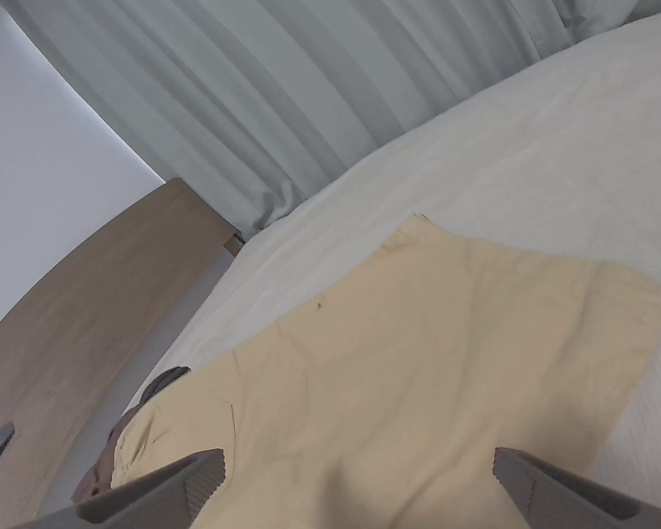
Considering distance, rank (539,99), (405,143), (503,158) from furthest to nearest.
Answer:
(405,143) > (539,99) > (503,158)

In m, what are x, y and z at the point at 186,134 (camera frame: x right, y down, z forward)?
(-0.603, -0.551, 1.134)

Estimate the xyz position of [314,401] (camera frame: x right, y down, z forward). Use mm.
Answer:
(-13, 98, 196)

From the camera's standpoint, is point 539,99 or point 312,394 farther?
point 539,99

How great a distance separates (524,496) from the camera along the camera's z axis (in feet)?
0.186

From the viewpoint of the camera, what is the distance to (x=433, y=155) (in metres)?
0.524

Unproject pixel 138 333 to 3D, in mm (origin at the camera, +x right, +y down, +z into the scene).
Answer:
(-661, 214, 884)

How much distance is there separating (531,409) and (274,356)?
0.762ft

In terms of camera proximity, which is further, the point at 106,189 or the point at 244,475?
the point at 106,189

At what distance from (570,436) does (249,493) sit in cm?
18.3

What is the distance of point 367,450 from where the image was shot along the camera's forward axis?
0.133 meters

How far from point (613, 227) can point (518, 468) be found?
0.171 m

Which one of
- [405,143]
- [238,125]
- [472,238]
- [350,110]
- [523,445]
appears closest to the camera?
[523,445]

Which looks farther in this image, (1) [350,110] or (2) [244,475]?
(1) [350,110]

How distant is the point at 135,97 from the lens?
3.452 feet

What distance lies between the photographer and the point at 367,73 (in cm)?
87.0

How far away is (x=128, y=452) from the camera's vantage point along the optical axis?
27.2 centimetres

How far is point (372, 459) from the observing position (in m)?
0.127

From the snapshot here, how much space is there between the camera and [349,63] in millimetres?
870

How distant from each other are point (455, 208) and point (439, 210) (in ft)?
0.088

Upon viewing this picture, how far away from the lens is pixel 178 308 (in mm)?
1035

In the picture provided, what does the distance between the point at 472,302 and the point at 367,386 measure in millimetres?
87

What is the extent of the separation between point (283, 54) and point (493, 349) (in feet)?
3.655
